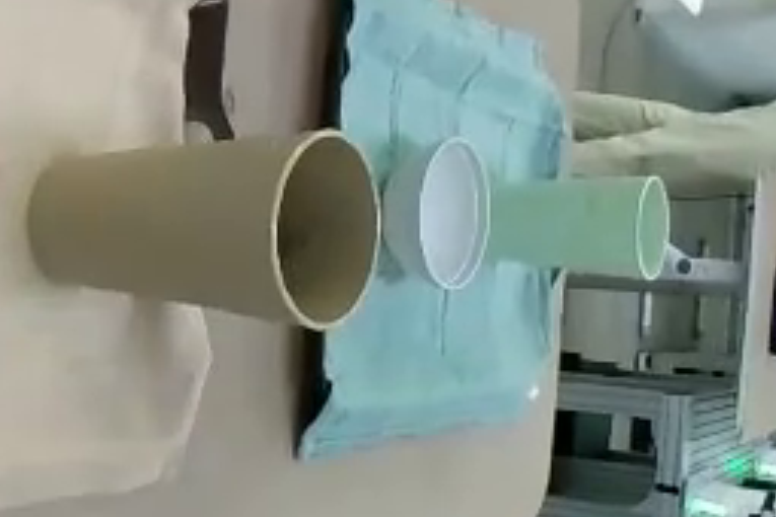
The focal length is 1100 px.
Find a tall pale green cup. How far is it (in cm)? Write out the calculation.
Position in the image: (604, 223)
Opposite edges: (578, 180), (578, 272)
Size in pixels = 272 - 180 = 92 px
Physical size ~ 7.6 cm
Depth = focal length * physical size / size in pixels = 1100 * 7.6 / 92 = 90.9 cm
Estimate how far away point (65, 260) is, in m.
0.522
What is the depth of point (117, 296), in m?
0.580
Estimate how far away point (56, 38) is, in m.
0.525
